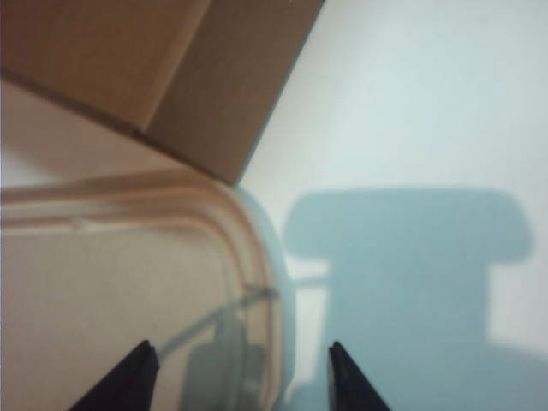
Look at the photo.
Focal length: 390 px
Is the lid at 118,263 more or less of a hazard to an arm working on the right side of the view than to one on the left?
Less

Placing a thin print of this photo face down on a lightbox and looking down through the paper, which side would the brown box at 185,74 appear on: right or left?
Right

